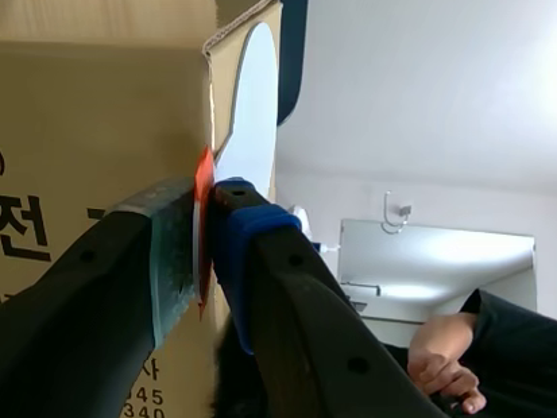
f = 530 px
1. Distance of the spot at <370, 259> relative to the spot at <321, 406>?
(1) 1978 millimetres
(2) 2850 millimetres
2
2. From the spot at <174, 394>, how far is the spot at <293, 127>?
(1) 2131 millimetres
(2) 3349 millimetres
1
3. Which has the larger depth value, the spot at <321, 406> or the spot at <293, 127>?
(1) the spot at <293, 127>
(2) the spot at <321, 406>
1
4. What's the distance from my viewpoint to the spot at <290, 367>?
(1) 43 millimetres
(2) 23 millimetres
(3) 78 millimetres
3
5. what is distance of the spot at <267, 300> to the camera
(1) 334 millimetres
(2) 175 millimetres
(3) 92 millimetres
3
6. What's the distance to the spot at <174, 394> from the camera position?
(1) 158 millimetres
(2) 59 millimetres
(3) 97 millimetres
1
7. I'd like the distance from the camera to the spot at <506, 72>.
(1) 1687 millimetres
(2) 467 millimetres
(3) 888 millimetres
1
